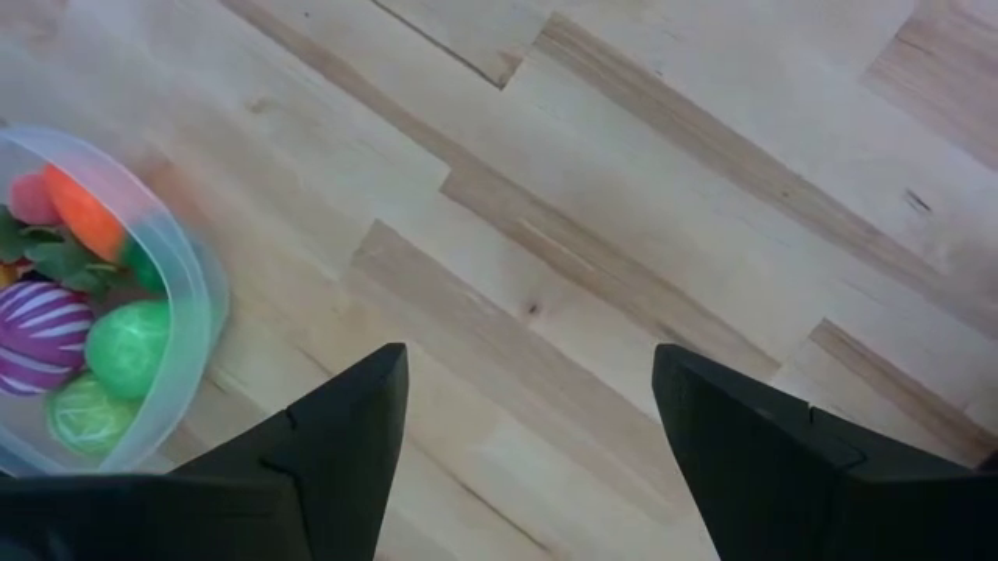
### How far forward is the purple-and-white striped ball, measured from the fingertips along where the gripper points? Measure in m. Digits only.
0.134

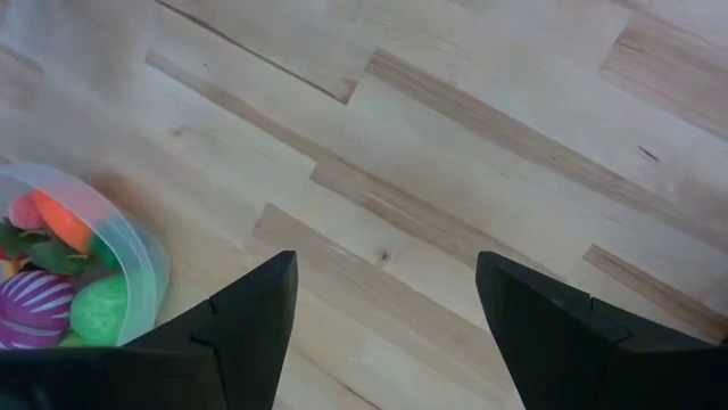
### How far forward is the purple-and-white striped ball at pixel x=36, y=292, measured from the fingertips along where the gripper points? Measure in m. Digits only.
0.124

